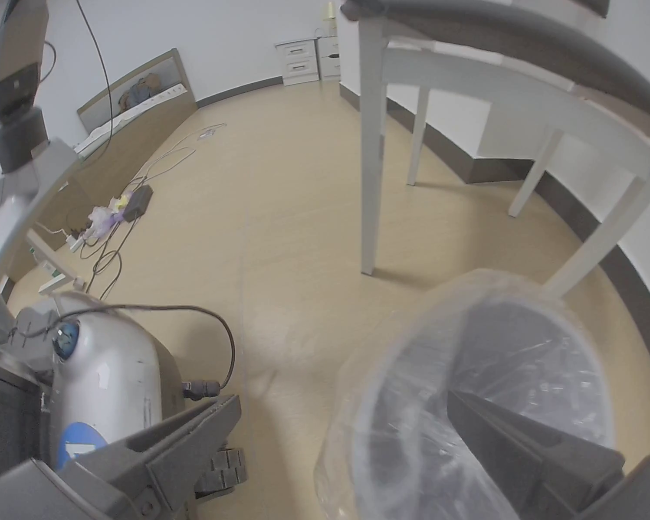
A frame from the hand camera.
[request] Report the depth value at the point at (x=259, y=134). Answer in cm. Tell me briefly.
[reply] 113.3 cm, roughly.
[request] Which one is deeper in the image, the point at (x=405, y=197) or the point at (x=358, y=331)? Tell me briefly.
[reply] The point at (x=405, y=197), by depth.
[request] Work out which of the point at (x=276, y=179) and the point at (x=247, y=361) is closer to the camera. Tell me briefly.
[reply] The point at (x=247, y=361), by the look of it.
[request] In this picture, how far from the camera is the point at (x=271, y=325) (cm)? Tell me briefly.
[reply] Close to 42.8 cm.
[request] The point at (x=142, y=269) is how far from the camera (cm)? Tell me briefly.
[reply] 60.0 cm or so.
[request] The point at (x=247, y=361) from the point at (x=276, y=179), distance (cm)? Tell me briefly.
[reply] 61.6 cm
